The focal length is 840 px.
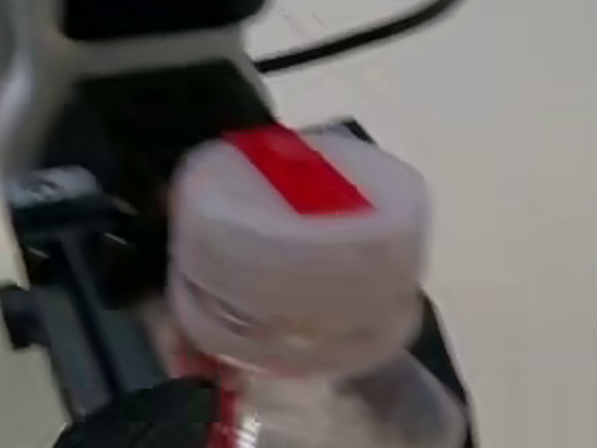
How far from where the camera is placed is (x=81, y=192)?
17.1cm

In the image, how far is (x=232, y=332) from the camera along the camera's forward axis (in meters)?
0.12

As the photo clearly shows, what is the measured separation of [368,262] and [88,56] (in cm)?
8.7

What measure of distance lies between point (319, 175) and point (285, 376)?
3.2 centimetres

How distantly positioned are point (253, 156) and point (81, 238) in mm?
46

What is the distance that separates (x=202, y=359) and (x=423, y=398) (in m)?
0.04

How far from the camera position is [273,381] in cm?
12.7

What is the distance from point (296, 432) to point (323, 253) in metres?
0.03

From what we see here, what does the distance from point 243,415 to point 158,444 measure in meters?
0.05

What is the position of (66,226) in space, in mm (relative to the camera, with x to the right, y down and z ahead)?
(-44, 1, 165)

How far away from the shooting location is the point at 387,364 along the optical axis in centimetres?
13.7

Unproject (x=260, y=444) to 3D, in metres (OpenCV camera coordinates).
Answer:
(-0.006, 0.035, 0.131)

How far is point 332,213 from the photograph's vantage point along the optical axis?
122mm

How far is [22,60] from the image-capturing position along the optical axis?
0.19 m

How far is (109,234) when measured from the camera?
16.7 cm

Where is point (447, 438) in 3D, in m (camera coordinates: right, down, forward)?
(0.026, 0.038, 0.143)

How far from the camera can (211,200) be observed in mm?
125

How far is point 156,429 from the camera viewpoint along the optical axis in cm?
8.2
